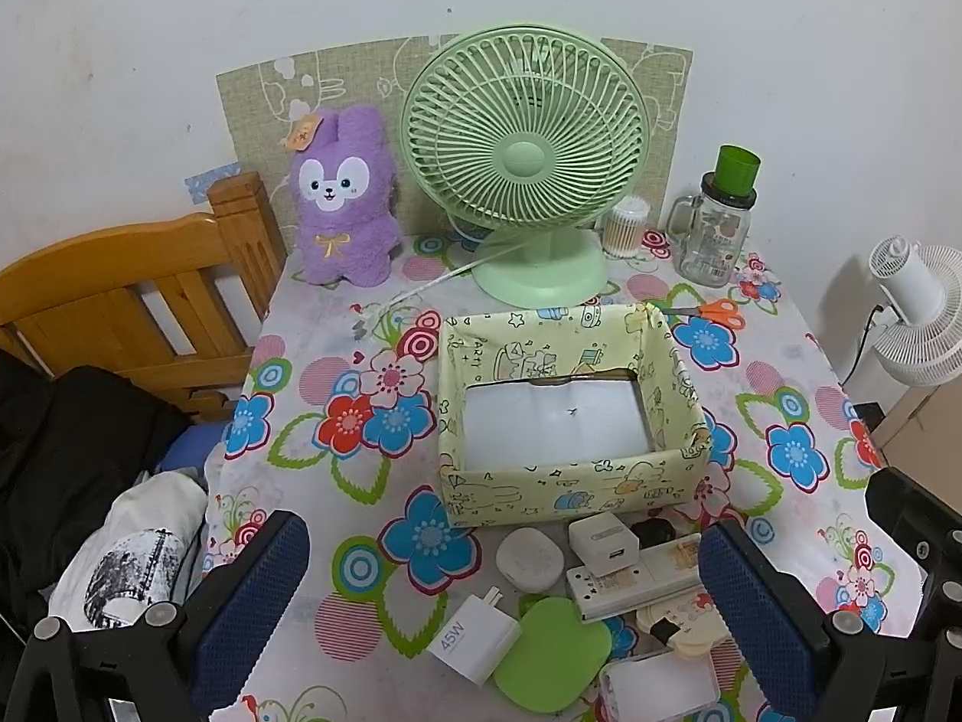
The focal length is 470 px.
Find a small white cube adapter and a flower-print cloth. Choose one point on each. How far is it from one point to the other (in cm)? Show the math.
Small white cube adapter: pixel (601, 541), depth ≈ 33.4 cm
Flower-print cloth: pixel (313, 336), depth ≈ 52.1 cm
Difference in the image plane ≈ 34.3 cm
Depth difference = 52.1 − 33.4 = 18.7 cm
Distance = √(difference in the image plane² + depth difference²) = √(34.3² + 18.7²) = 39.1 cm
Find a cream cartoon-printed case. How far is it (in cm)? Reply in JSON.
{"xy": [679, 626], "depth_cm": 29.4}
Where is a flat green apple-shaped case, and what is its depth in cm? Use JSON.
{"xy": [552, 653], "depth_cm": 30.8}
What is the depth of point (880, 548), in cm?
34.0
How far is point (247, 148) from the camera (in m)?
0.50
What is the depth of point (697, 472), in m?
0.33
